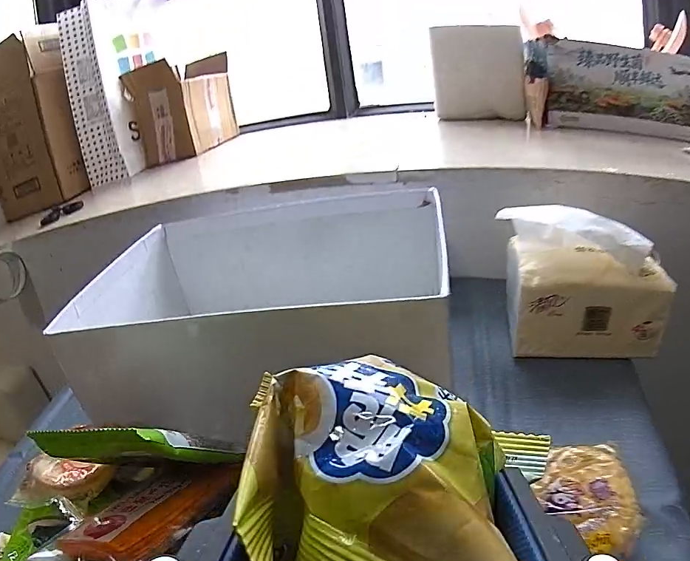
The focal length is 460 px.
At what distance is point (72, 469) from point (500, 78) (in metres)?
0.807

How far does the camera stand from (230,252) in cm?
46.5

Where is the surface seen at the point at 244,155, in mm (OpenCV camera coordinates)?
(-164, -208, 718)

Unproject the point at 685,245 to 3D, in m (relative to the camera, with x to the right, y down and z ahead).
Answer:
(0.380, -0.058, 0.409)

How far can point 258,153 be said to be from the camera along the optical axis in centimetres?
71.6

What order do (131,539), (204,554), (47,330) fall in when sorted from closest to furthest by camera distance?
(204,554), (131,539), (47,330)

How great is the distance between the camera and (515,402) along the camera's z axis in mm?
317

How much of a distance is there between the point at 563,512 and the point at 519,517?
0.164 meters

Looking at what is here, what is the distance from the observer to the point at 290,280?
468mm

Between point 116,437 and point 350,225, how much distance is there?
0.991 ft

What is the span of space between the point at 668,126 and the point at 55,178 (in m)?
1.133

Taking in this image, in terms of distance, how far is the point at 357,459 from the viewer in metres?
0.091

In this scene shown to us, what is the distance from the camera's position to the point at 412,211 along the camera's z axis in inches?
16.54

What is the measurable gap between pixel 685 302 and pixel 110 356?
1.939ft

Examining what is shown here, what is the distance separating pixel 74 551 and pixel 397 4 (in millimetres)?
1057

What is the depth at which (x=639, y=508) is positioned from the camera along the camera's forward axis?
19.3cm

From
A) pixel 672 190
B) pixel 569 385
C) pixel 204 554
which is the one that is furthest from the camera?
pixel 672 190

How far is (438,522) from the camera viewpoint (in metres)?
0.078

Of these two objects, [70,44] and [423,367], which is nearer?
[423,367]

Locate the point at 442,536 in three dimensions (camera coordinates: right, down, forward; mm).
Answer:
(18, 49, 75)

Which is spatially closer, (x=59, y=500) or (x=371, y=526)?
(x=371, y=526)

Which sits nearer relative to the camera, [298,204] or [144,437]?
[144,437]

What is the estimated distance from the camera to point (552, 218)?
0.334 m
